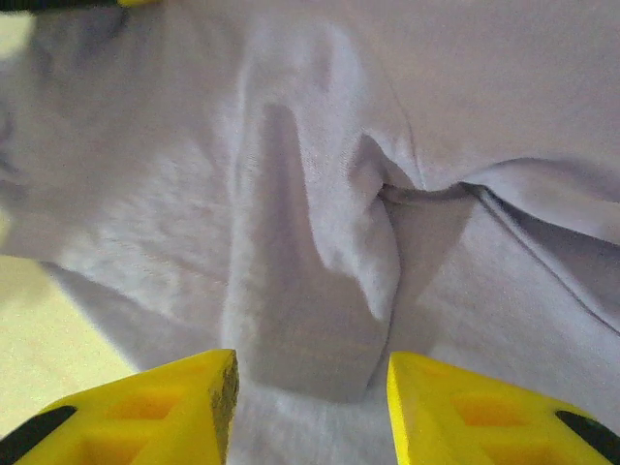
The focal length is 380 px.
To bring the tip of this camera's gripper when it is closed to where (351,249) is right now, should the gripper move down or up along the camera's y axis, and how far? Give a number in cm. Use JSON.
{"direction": "up", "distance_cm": 2.7}

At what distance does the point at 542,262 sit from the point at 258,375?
11.1cm

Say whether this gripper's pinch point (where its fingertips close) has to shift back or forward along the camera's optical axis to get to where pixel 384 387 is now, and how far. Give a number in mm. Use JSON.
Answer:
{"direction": "forward", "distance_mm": 41}

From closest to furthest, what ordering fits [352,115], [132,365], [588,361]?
1. [588,361]
2. [352,115]
3. [132,365]

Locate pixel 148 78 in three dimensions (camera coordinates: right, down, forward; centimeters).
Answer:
(-7.6, -7.3, 18.1)

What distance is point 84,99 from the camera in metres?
0.193

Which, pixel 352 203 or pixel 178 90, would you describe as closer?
pixel 352 203

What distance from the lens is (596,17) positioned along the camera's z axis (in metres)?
0.124

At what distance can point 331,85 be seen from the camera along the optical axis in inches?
5.95

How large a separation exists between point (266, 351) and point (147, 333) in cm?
5.9

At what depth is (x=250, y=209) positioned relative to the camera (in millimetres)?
158

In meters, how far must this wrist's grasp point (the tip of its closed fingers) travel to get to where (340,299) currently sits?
0.051

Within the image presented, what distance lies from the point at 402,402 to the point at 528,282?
71 mm

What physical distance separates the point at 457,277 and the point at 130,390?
4.16 inches

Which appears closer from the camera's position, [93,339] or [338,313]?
[338,313]

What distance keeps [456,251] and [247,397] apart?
9.8 centimetres

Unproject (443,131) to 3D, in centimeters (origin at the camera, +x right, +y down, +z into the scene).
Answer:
(4.8, -3.6, 13.6)

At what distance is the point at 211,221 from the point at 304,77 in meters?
0.071

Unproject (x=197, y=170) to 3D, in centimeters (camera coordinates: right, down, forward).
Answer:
(-4.9, -2.7, 16.7)

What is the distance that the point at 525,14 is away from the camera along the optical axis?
13.1cm

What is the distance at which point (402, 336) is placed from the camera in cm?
13.6

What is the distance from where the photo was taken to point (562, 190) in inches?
4.78

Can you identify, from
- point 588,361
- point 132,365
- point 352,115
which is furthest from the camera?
point 132,365

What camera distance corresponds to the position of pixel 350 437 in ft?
0.451

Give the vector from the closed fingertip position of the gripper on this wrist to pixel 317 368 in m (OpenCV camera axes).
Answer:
(0.002, 0.018, 0.050)

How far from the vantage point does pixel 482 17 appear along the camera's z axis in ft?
0.444

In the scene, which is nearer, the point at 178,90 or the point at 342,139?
the point at 342,139
